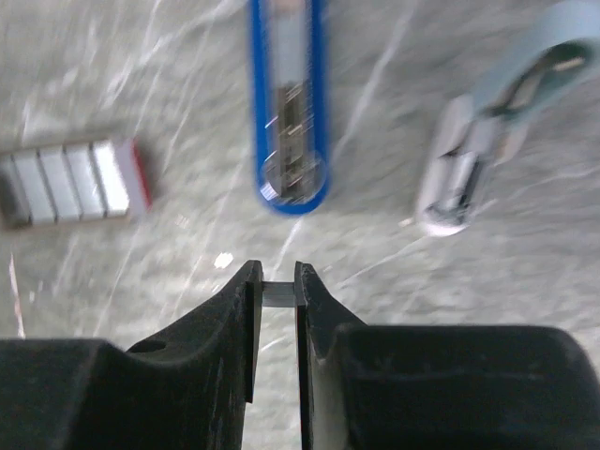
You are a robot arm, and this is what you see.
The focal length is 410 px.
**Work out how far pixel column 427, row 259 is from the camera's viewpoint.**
0.218 m

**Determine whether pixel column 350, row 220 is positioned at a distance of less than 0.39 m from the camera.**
yes

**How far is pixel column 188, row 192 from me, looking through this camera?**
0.208 m

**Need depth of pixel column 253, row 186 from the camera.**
0.207 m

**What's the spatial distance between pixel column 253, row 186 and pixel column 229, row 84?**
0.050 m

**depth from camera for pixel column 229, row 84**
0.193 m

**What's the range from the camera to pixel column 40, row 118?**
0.198 m

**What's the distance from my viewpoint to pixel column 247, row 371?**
0.102 m

